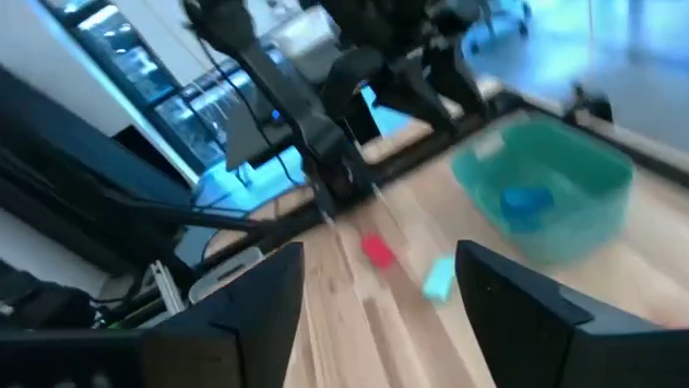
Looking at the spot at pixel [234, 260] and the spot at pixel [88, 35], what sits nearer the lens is the spot at pixel [234, 260].
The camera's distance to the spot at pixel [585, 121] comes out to 0.55 meters.
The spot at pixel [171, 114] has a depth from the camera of 3.39 meters.
